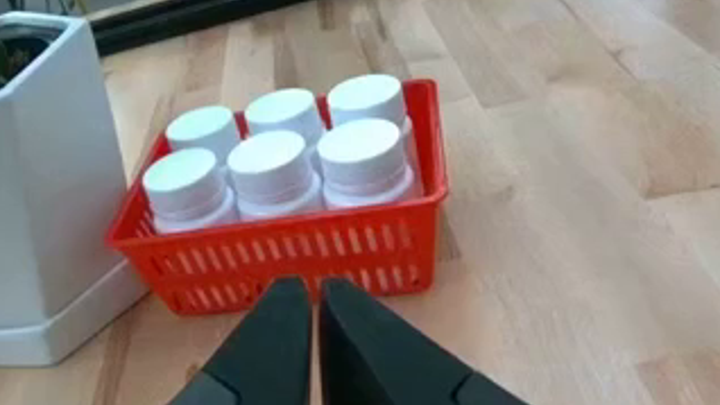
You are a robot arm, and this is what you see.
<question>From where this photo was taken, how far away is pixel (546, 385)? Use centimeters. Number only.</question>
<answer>32.0</answer>
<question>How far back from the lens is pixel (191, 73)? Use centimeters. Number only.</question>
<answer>65.5</answer>
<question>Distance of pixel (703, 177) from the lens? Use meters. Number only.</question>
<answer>0.406</answer>
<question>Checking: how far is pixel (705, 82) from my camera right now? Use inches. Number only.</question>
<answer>18.6</answer>
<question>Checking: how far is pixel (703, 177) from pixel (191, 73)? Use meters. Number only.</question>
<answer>0.426</answer>
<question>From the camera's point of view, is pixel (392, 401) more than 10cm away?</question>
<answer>nope</answer>
